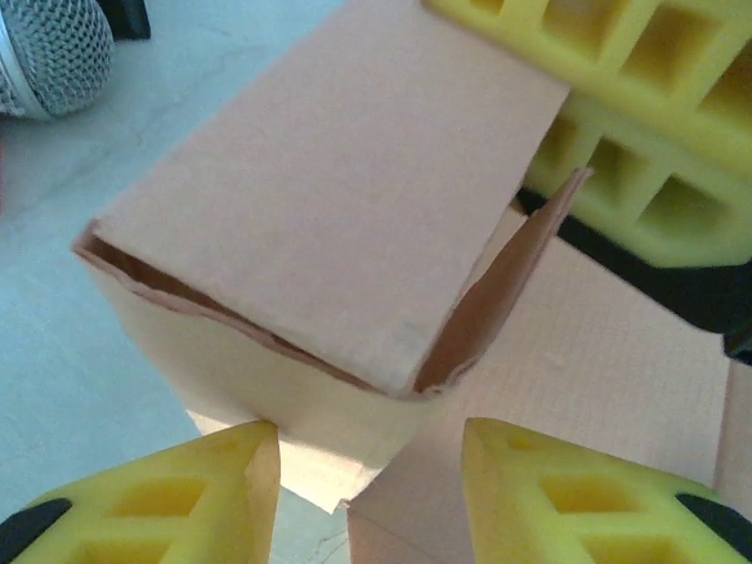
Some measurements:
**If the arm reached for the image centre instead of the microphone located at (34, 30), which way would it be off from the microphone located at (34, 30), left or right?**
Right

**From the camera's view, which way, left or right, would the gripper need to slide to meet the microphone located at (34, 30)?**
Left

